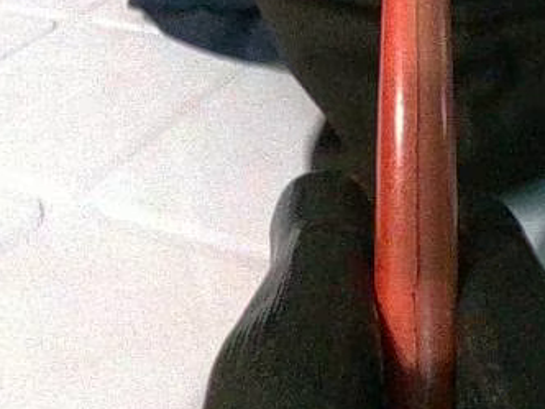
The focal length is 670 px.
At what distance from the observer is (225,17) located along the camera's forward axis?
0.297 meters

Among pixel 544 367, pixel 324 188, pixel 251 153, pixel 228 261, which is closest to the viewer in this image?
pixel 544 367

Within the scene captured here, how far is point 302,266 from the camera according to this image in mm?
72

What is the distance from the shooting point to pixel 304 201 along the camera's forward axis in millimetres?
87

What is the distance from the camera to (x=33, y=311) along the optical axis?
203 mm

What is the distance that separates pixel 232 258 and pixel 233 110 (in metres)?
0.079

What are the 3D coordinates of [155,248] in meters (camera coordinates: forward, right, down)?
(0.215, -0.037, 0.014)

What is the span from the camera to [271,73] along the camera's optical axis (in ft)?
0.929

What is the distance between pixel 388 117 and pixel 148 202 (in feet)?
0.552

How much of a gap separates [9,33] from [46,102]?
0.077 meters

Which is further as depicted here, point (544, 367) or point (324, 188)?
point (324, 188)

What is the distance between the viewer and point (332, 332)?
0.205ft

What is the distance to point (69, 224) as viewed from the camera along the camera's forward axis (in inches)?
9.01

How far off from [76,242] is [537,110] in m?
0.152

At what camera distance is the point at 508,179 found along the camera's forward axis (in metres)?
0.207

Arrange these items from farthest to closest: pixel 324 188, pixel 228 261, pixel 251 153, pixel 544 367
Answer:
pixel 251 153
pixel 228 261
pixel 324 188
pixel 544 367

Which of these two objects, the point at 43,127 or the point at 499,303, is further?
the point at 43,127

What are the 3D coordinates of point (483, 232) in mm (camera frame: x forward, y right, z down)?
(76, 25, 3)

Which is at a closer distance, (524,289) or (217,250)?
(524,289)

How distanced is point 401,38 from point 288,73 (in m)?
0.209

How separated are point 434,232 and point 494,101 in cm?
14.4

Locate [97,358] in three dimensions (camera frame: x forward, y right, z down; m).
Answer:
(0.188, -0.047, 0.042)

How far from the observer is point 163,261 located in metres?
0.211
